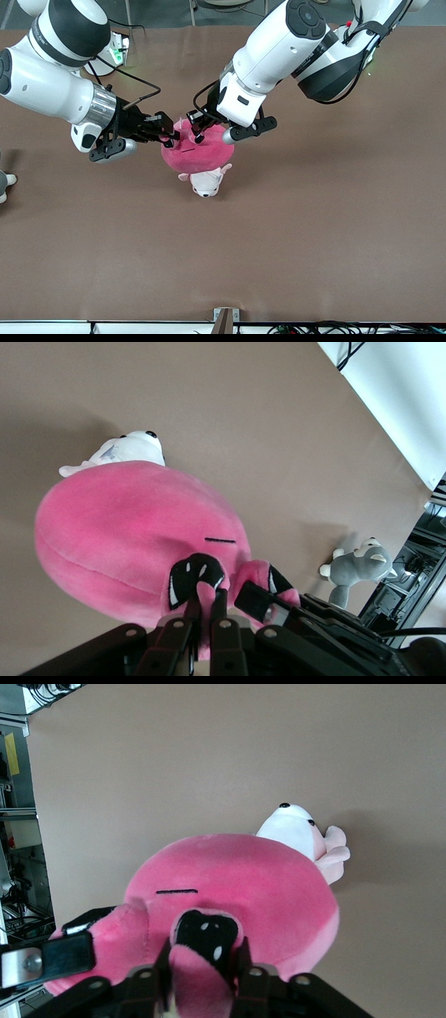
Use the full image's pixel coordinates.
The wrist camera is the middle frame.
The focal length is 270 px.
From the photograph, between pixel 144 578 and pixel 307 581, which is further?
pixel 307 581

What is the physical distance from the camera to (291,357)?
58.1cm

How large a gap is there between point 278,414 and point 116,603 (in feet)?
1.818

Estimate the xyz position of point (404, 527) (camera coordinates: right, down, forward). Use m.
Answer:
(0.726, 0.060, 1.081)

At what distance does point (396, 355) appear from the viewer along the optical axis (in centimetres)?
67.6

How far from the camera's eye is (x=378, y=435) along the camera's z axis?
2.650ft

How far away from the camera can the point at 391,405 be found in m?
0.768

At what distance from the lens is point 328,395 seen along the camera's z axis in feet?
2.182

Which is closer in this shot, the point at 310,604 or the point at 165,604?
the point at 165,604

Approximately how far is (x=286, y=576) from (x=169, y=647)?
2.563 feet

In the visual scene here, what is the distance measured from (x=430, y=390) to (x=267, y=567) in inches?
35.53

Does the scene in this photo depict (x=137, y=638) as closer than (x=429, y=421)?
Yes

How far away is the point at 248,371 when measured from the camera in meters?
0.548

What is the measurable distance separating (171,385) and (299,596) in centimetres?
43.1

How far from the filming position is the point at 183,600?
0.150 meters

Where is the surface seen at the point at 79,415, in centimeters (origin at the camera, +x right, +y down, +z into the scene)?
(-23.9, -15.9, 44.0)

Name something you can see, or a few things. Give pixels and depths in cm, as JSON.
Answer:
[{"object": "toy", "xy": [138, 530], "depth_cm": 19.4}]

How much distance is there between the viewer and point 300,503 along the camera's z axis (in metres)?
0.752
